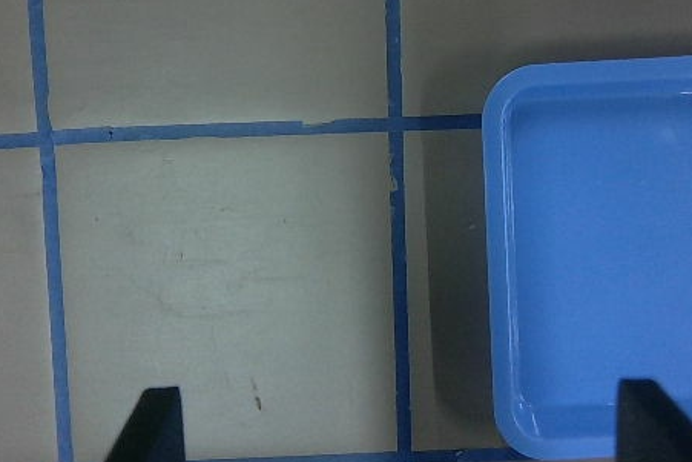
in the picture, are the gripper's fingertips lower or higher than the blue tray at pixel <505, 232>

In the picture, the gripper's fingertips appear lower than the blue tray at pixel <505, 232>.

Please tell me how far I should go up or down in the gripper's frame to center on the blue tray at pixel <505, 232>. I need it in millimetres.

It's 36 millimetres down in the gripper's frame.

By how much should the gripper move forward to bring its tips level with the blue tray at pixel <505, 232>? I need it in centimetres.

It's 30.9 centimetres.

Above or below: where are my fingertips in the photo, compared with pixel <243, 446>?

In the photo, the fingertips are above pixel <243, 446>.

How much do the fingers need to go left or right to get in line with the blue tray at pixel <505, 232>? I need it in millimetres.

Maybe 96 millimetres right.

